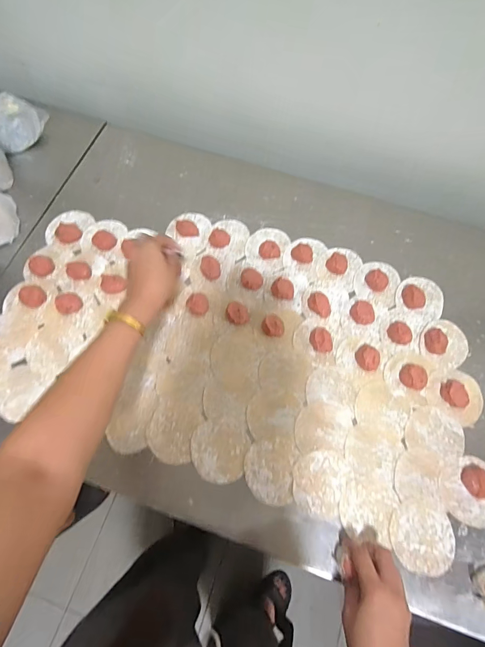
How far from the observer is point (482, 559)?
1.487ft

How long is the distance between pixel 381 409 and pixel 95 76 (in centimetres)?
78.5

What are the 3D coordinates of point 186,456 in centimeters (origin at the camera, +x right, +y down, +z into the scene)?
(-7.7, 18.1, 49.0)

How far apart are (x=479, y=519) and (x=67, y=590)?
1.136m

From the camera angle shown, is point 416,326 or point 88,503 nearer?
point 416,326

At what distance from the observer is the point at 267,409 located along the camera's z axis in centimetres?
51.5

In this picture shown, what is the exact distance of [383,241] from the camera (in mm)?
629

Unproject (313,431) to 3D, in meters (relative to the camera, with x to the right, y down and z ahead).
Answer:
(0.099, 0.151, 0.503)

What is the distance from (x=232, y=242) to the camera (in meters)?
0.618

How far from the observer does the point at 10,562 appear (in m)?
0.217

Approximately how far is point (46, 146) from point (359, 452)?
780 millimetres

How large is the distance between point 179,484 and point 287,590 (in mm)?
857

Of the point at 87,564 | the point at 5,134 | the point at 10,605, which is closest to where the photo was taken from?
the point at 10,605

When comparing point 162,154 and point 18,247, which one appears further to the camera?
point 162,154

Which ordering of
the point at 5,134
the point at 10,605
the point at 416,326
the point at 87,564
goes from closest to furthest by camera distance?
the point at 10,605
the point at 416,326
the point at 5,134
the point at 87,564

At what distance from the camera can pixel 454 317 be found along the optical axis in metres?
0.573

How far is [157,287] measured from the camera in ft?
1.452

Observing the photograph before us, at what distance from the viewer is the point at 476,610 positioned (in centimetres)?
43.4

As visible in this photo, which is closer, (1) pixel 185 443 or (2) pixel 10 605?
(2) pixel 10 605

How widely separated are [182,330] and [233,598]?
0.938m

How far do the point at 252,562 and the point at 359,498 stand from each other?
2.676 ft

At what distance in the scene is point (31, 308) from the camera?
21.81 inches

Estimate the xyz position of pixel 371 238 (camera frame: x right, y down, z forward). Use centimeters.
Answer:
(22.7, -14.9, 63.1)
